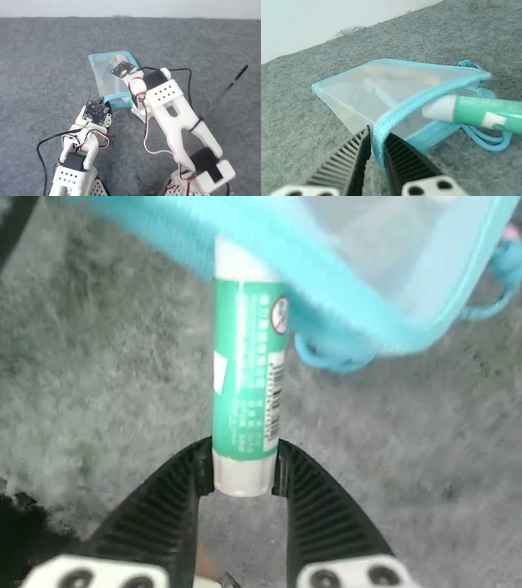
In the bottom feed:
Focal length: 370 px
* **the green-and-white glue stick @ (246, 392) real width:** 2.0 centimeters
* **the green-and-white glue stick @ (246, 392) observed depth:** 10.0 centimeters
